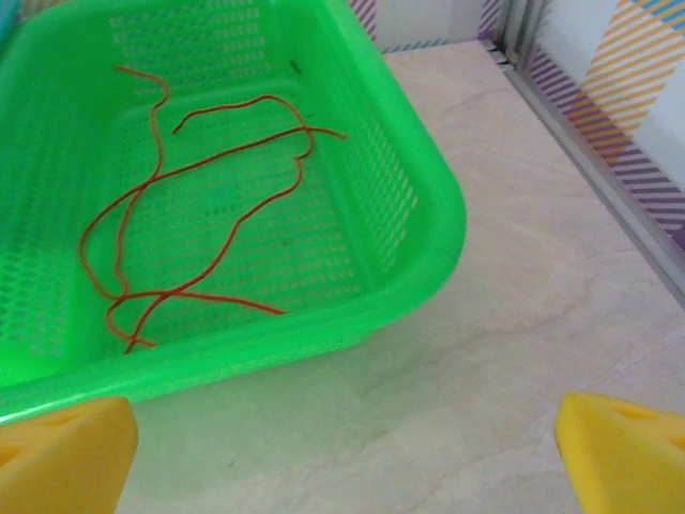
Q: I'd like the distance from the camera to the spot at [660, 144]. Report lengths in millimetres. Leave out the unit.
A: 348
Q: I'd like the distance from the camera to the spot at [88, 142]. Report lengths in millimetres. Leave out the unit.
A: 365
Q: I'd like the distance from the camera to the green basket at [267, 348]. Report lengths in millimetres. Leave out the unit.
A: 162
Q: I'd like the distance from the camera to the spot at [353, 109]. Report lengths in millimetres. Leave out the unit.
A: 294
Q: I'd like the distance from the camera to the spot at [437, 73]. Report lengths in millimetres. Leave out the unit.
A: 440
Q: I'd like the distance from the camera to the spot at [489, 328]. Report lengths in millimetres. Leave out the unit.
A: 263
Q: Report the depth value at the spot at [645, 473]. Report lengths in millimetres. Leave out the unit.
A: 68
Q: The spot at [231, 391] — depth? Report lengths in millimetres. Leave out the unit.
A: 249
